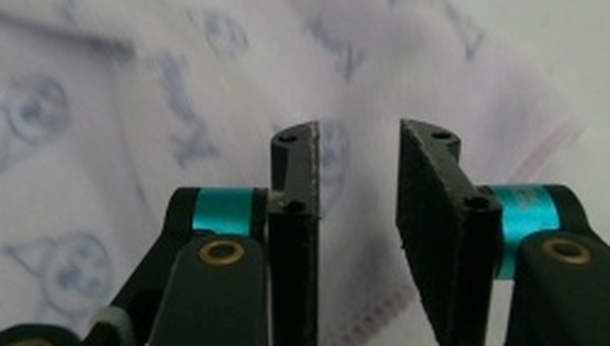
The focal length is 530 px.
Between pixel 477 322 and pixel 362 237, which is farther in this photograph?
pixel 362 237

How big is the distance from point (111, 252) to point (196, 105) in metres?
0.045

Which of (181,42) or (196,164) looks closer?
(196,164)

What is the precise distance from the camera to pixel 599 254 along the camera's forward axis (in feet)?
0.226

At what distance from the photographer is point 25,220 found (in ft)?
0.474

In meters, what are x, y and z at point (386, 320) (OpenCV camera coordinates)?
(0.020, 0.036, 0.132)

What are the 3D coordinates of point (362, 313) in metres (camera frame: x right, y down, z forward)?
(0.014, 0.035, 0.133)

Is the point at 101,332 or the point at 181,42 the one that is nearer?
the point at 101,332

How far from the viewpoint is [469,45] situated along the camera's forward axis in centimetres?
15.6

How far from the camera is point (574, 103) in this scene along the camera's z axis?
0.504ft

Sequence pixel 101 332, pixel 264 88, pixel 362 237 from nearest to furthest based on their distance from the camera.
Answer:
pixel 101 332 < pixel 362 237 < pixel 264 88

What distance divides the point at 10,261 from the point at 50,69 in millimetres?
59

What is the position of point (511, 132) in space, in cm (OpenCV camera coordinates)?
(5.6, -1.1, 14.4)

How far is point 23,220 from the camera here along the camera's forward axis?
0.144m

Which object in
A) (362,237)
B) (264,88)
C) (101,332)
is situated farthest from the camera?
(264,88)

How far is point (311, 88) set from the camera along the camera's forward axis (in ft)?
0.511

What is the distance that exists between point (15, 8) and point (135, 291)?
0.137 metres

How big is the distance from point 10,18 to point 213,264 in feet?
0.470

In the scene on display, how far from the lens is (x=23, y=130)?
0.497 feet

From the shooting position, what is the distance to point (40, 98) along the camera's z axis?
15.6cm

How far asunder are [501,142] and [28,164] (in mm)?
132

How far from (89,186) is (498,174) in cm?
11.1

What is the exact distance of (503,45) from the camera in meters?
0.159
